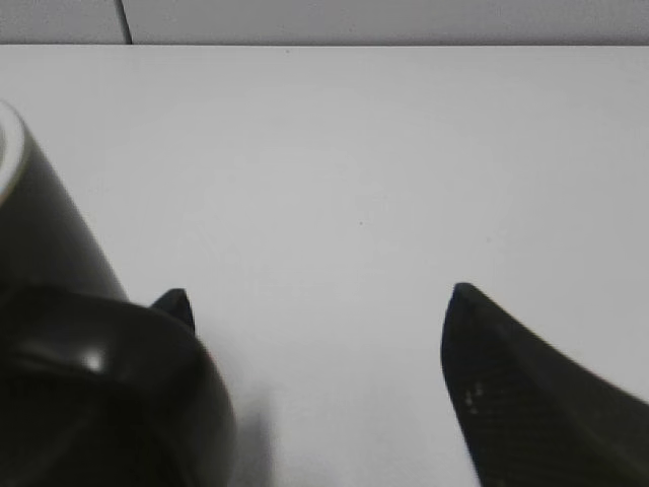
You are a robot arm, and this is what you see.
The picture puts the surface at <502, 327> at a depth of 9.8 centimeters.
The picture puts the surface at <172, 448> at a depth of 7.4 centimeters.
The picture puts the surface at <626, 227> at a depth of 19.5 centimeters.
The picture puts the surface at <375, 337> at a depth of 15.9 centimeters.
